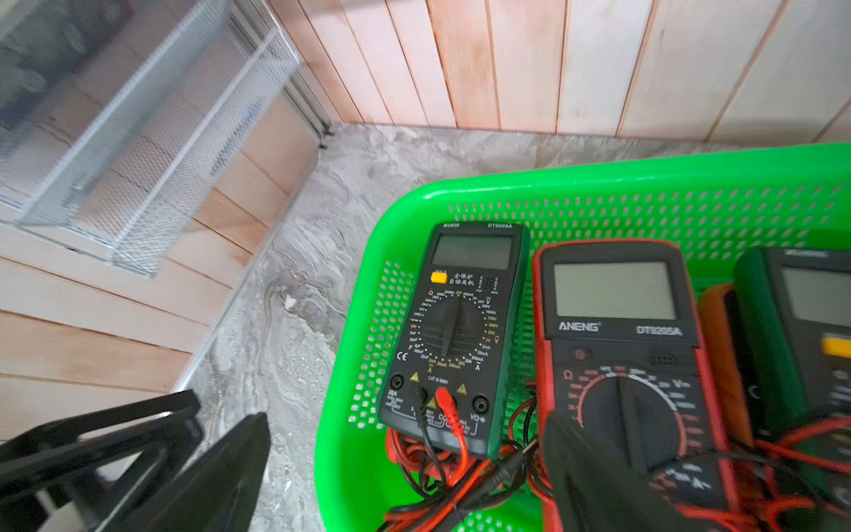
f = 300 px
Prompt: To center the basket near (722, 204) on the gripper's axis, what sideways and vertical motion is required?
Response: 0.208 m to the right / 0.032 m up

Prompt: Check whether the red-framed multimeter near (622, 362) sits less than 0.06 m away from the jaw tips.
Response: No

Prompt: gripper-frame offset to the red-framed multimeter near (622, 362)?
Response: 0.123 m to the right / 0.038 m down / 0.068 m forward

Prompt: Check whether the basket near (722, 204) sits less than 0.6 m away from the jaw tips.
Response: Yes

